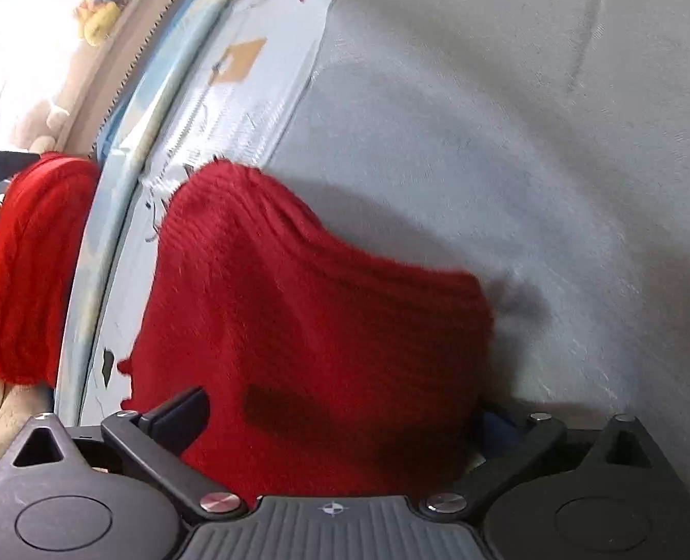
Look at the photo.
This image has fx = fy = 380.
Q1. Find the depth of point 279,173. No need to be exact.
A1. 26 cm

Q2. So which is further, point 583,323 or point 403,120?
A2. Point 403,120

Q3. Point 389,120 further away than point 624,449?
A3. Yes

